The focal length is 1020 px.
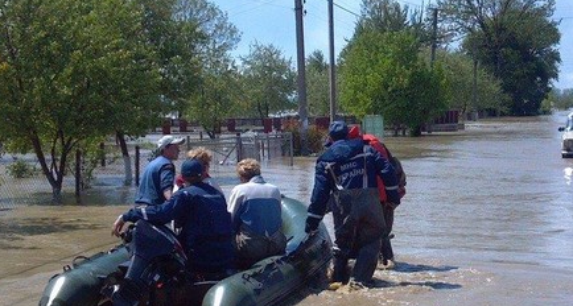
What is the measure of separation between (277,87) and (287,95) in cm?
133

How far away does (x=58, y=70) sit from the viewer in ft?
68.5

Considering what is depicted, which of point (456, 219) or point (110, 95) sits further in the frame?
point (110, 95)

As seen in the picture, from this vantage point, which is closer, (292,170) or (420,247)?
(420,247)

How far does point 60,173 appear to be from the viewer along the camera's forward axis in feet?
73.8

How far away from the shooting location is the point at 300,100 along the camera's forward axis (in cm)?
3688

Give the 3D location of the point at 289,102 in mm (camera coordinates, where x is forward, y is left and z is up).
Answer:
(78594, -255, 3924)

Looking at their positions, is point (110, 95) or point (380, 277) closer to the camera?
point (380, 277)

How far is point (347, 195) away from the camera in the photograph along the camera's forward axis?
10.2 metres

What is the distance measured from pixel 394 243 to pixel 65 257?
4508mm

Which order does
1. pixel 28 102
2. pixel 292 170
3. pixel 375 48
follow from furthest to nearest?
1. pixel 375 48
2. pixel 292 170
3. pixel 28 102

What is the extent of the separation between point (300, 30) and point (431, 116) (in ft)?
78.0

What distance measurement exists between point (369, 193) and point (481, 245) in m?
4.26

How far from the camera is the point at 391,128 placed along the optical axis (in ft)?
200

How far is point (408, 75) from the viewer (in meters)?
57.2

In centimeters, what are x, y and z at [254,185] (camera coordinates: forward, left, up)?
(1022, 32, -32)

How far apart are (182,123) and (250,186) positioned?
2106 inches

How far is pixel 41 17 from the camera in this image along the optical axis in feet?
68.7

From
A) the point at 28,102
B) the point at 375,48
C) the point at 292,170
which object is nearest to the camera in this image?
the point at 28,102

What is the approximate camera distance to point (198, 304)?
9.40m

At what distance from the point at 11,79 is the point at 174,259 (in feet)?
40.9

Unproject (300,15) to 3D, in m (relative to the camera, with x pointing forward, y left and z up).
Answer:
(36.72, -0.50, 4.99)

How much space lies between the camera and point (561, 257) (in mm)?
12582
